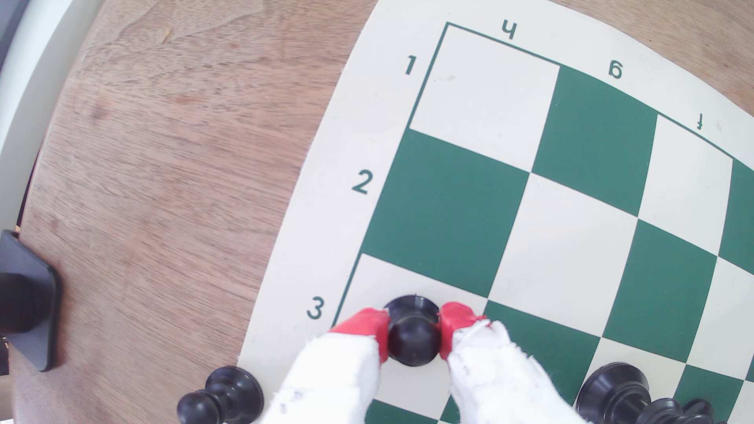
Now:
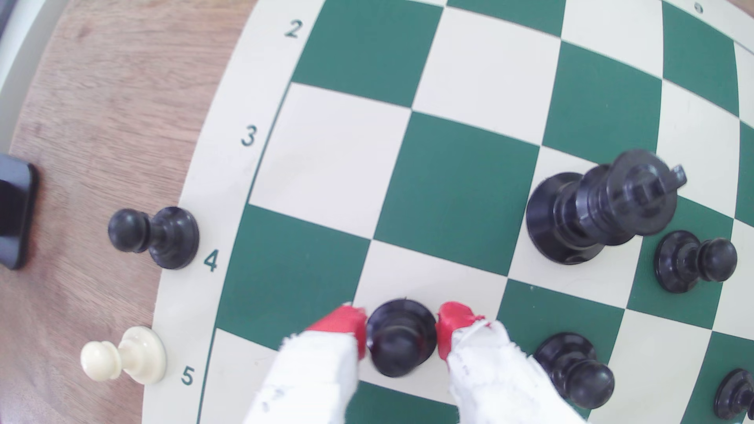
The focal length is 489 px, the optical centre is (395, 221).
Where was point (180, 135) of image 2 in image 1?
[234, 288]
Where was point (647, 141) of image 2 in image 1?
[696, 323]
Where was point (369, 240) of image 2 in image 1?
[437, 421]
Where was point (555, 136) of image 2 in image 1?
[620, 326]
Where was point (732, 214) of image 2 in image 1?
[748, 376]
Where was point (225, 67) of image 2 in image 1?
[283, 215]
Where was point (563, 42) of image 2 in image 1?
[645, 221]
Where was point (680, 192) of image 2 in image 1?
[712, 365]
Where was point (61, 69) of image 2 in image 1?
[74, 156]
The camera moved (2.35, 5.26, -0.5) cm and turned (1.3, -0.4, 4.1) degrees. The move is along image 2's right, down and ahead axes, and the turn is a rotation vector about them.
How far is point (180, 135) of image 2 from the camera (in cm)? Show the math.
Match in image 1: (234, 288)
Lens distortion: too large to triangulate
Estimated depth ≈ 13.7 cm
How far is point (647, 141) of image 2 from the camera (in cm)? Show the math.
Match in image 1: (696, 323)
Lens distortion: too large to triangulate
Estimated depth ≈ 12.7 cm
